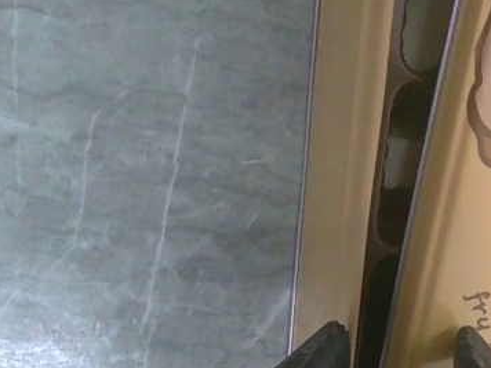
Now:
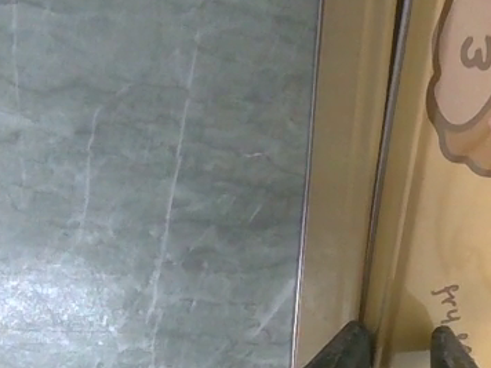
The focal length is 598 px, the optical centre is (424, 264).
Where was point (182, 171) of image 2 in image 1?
[179, 177]
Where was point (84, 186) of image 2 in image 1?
[80, 192]
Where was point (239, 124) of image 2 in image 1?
[236, 131]
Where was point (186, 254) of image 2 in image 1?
[182, 262]
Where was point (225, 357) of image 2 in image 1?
out of view
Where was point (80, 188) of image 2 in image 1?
[76, 193]
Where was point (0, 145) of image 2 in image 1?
out of view
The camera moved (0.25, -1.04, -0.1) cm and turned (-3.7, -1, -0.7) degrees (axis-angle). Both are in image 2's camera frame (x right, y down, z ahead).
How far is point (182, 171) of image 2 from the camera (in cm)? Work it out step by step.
Match in image 1: (179, 177)
Lens distortion: small
Without the rotation = (179, 177) rotated by (3.7, 1, 0.7) degrees = (190, 135)
Parallax in y = 135 - 171 = -36 px
Pixels from centre = 135 - 264 = -129 px
Depth = (focal length * move down - pixels from centre * move ahead) / parallax = (598 * (-1.04) - (-129) * (-0.1)) / (-36) = (-621.92 - 12.9) / (-36) = -634.82 / (-36) = 17.6 cm
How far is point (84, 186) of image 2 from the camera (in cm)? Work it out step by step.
Match in image 1: (80, 192)
Lens distortion: small
Without the rotation = (80, 192) rotated by (3.7, 1, 0.7) degrees = (92, 149)
Parallax in y = 149 - 186 = -37 px
Pixels from centre = 149 - 264 = -115 px
Depth = (focal length * move down - pixels from centre * move ahead) / parallax = (598 * (-1.04) - (-115) * (-0.1)) / (-37) = (-621.92 - 11.5) / (-37) = -633.42 / (-37) = 17.1 cm
